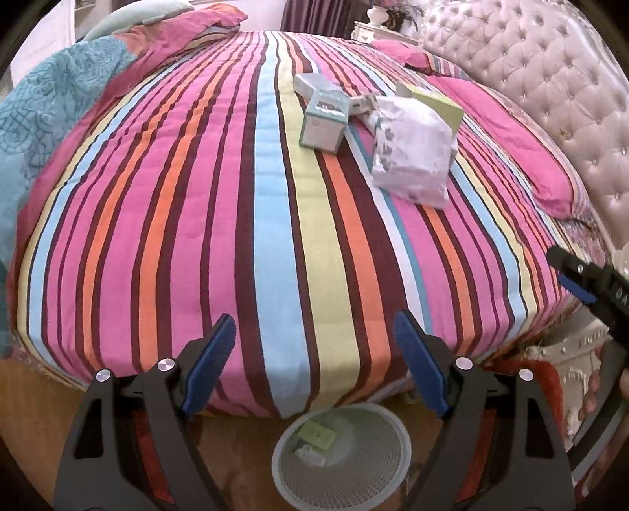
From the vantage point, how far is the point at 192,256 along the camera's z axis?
0.551 ft

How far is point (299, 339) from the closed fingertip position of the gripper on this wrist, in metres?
0.036

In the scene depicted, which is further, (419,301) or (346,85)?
(346,85)

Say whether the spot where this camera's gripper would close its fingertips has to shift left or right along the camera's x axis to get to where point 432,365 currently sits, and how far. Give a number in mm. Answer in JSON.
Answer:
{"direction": "right", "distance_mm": 42}

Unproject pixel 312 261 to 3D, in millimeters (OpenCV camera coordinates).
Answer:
(-1, 4, 182)

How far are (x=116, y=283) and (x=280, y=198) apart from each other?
0.526 ft

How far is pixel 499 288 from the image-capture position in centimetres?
20.8

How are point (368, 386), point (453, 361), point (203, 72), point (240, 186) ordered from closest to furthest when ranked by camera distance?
point (453, 361) < point (368, 386) < point (240, 186) < point (203, 72)

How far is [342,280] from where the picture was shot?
179 millimetres

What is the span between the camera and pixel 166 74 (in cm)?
36.5

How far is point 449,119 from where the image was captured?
0.784 ft

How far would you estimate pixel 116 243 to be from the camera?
158 millimetres

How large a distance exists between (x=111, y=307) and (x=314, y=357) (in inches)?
6.36

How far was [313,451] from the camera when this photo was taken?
439 mm

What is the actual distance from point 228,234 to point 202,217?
31mm

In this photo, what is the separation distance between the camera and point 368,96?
286mm

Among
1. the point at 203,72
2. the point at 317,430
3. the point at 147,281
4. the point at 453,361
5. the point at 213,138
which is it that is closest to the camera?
the point at 453,361

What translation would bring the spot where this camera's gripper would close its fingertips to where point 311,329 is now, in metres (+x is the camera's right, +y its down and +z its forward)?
(-0.001, 0.016, 0.031)

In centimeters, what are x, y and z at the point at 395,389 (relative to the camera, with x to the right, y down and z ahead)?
(9.2, 15.2, 23.3)

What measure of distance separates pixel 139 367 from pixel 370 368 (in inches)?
6.81

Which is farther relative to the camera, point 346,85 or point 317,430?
point 317,430

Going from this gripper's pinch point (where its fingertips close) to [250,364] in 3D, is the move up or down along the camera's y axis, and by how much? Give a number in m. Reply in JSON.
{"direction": "down", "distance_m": 0.038}

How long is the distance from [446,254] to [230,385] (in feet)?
0.718

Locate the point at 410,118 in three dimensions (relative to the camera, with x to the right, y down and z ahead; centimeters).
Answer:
(9.3, -13.3, 19.3)

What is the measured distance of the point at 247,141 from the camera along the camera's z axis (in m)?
0.247

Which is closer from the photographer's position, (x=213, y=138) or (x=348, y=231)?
(x=348, y=231)

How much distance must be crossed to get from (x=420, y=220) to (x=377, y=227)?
5.4cm
